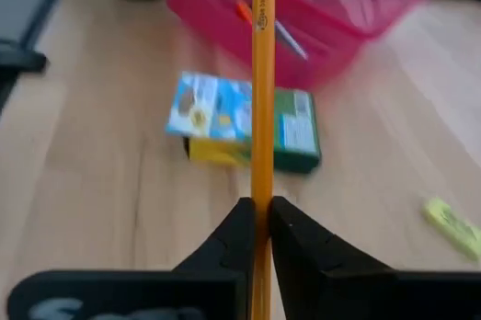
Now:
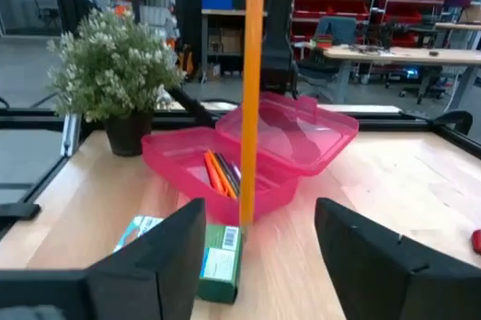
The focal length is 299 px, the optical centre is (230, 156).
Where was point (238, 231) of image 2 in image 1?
[308, 98]
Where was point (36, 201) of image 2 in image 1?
[37, 48]
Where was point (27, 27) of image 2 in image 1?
out of view
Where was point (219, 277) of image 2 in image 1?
[302, 147]
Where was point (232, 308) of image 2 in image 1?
[308, 180]
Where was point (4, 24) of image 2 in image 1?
out of view
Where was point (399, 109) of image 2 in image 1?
out of view
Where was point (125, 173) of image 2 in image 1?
[142, 20]
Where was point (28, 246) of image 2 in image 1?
[49, 105]
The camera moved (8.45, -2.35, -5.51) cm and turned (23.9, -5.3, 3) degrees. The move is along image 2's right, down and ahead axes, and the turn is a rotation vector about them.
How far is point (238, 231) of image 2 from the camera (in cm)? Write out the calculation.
Same point in image 1: (308, 98)
Lens distortion: small
Without the rotation = (308, 98) rotated by (-23.9, 5.3, -3) degrees = (339, 220)
Disparity in x = 339 - 238 = 101 px
Pixels from centre = 339 - 230 = 109 px
Depth = (focal length * move right - pixels from centre * move ahead) / disparity = (299 * 8.45 - 109 * (-5.51)) / 101 = (2526.55 - (-600.59)) / 101 = 3127.14 / 101 = 31.0 cm
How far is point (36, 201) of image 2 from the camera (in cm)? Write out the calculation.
Same point in image 1: (37, 48)
Lens distortion: small
Without the rotation = (37, 48) rotated by (-23.9, 5.3, -3) degrees = (81, 188)
Disparity in x = 81 - 36 = 45 px
Pixels from centre = 81 - 230 = -149 px
Depth = (focal length * move right - pixels from centre * move ahead) / disparity = (299 * 8.45 - (-149) * (-5.51)) / 45 = (2526.55 - 820.99) / 45 = 1705.56 / 45 = 37.9 cm
